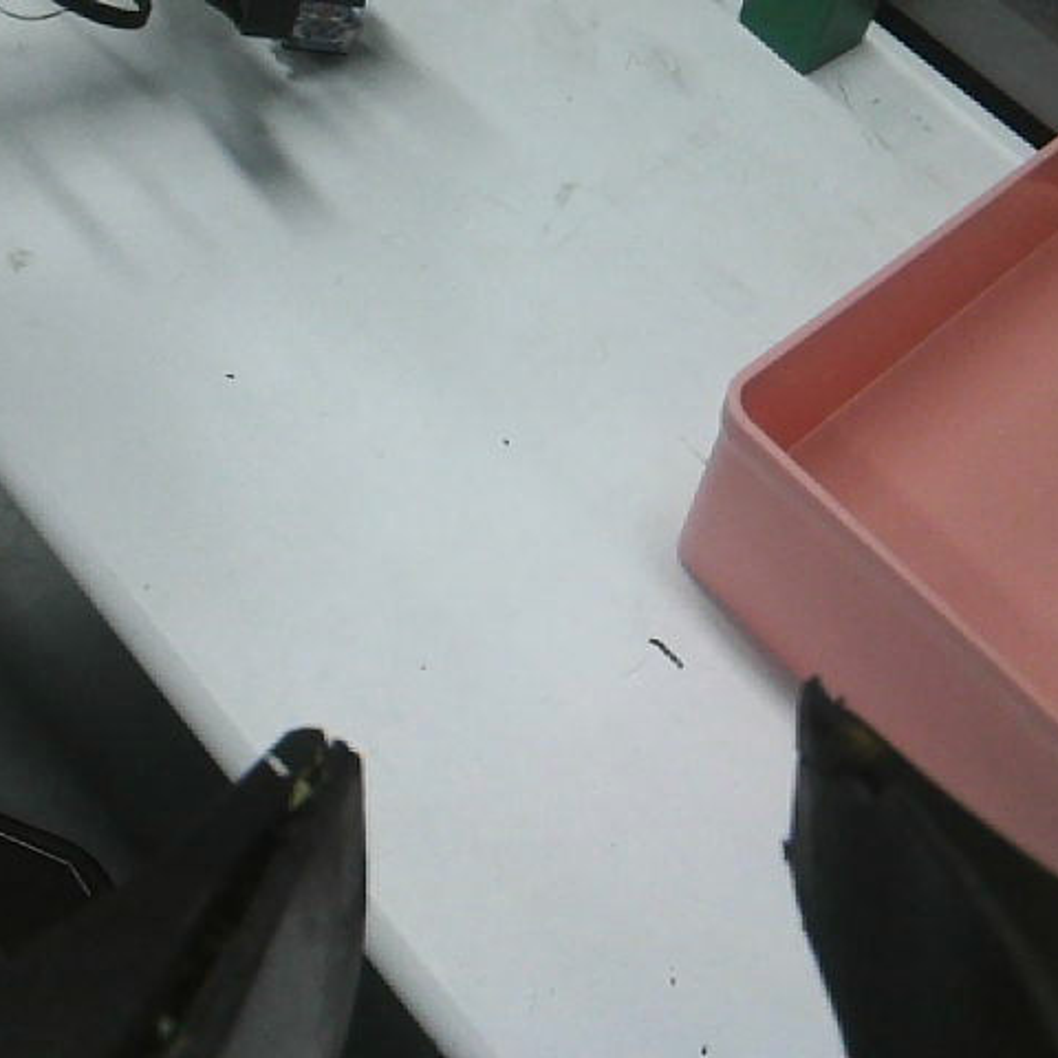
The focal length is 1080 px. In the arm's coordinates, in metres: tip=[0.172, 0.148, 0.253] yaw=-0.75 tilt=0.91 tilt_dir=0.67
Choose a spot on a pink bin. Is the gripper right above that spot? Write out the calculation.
Pink bin: at (981, 497)
Where the gripper would land: (429, 1026)
Offset right in the image ~ 0.211 m
Offset up in the image ~ 0.192 m
Image right, in the arm's axes = (cos(yaw), sin(yaw)) = (cos(-0.75), sin(-0.75)) = (0.732, -0.682)
Image up, in the arm's axes = (-sin(yaw), cos(yaw)) = (0.682, 0.732)
Move = offset right * image right + offset up * image up = 0.211 * (0.732, -0.682) + 0.192 * (0.682, 0.732) = (0.285, -0.003) m
Target = tip + move = (0.172, 0.148) + (0.285, -0.003) = (0.457, 0.145) m
Length of the move = sqrt(0.285**2 + (-0.003)**2) = 0.285 m
Lined up (within 0.02 m)? 0.285 >= 0.02, so no
